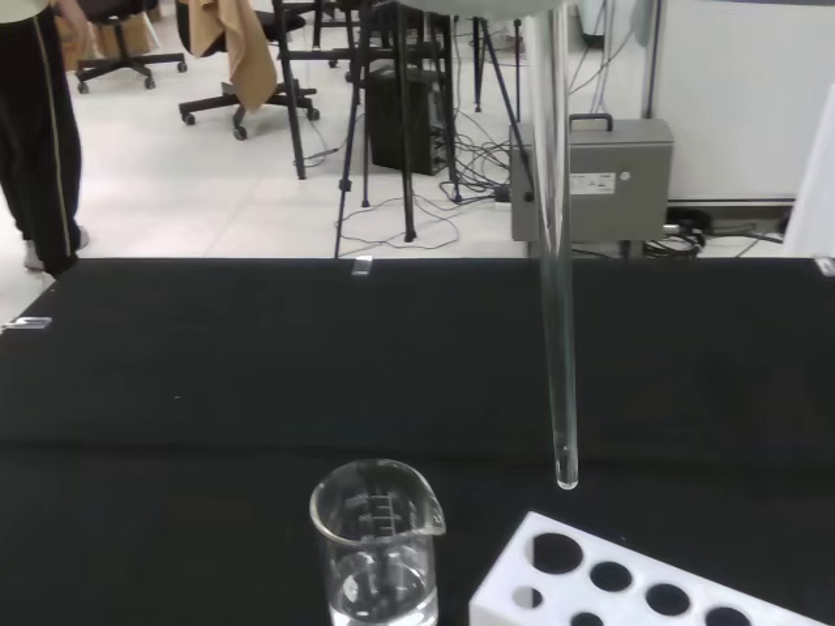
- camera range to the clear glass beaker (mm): 482
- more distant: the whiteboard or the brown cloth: brown cloth
